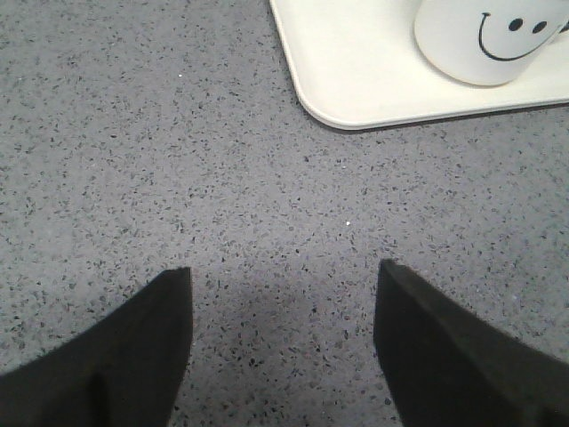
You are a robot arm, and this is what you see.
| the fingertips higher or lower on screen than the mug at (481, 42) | Lower. |
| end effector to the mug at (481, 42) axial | 20 centimeters. |
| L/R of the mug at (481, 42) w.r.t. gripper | Right. |
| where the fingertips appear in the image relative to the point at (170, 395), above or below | Above. |
